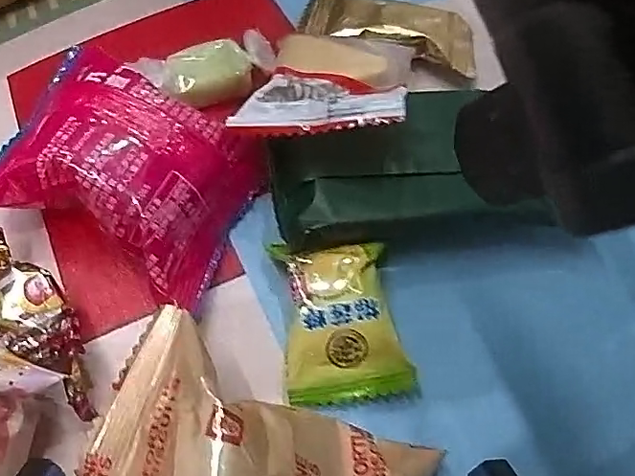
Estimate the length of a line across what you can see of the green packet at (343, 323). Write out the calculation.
Actual span ≈ 3.7 cm
Opposite edges: (334, 247), (353, 400)
Apparent span = √((353 - 334)² + (400 - 247)²) = 154 px
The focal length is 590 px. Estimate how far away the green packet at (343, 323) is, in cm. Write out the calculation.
Distance = focal length × actual span / apparent span = 590 × 3.7 / 154 = 14.2 cm
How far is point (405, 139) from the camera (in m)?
0.15
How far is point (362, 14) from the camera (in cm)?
17.5
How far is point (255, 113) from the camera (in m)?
0.14
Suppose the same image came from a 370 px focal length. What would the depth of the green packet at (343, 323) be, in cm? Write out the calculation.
Distance = focal length × actual span / apparent span = 370 × 3.7 / 154 = 8.9 cm
